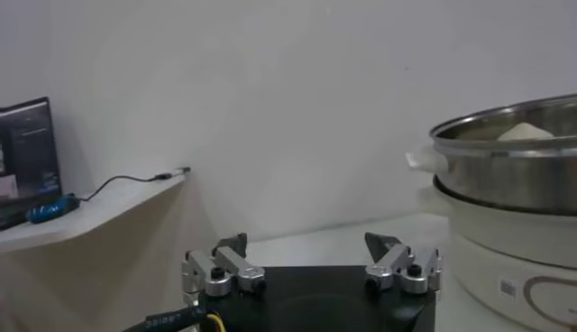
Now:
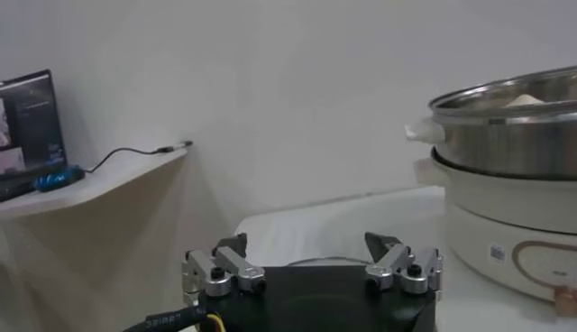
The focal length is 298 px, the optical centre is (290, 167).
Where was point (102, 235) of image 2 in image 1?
[95, 263]
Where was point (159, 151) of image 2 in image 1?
[156, 178]
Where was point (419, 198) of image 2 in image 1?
[421, 223]
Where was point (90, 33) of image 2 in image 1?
[90, 62]
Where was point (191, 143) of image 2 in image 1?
[189, 170]
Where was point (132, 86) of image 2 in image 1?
[130, 112]
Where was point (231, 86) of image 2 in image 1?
[229, 112]
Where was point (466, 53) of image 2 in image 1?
[462, 80]
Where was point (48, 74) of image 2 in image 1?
[46, 101]
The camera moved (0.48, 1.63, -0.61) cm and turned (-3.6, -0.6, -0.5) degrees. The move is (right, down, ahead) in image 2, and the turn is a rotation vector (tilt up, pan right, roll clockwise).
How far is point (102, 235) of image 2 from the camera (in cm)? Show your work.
Match in image 1: (95, 263)
Lens distortion: small
Corrected for the turn = (95, 263) rotated by (3.6, 0.6, 0.5) degrees = (102, 241)
Shift in y = 241 − 235 = 6 px, too small to triangulate
Depth by eye ≈ 85.0 cm
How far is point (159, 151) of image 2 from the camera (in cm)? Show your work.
Match in image 1: (156, 178)
Lens distortion: small
Corrected for the turn = (156, 178) rotated by (3.6, 0.6, 0.5) degrees = (160, 158)
Shift in y = 158 − 151 = 7 px, too small to triangulate
Depth by eye ≈ 68.5 cm
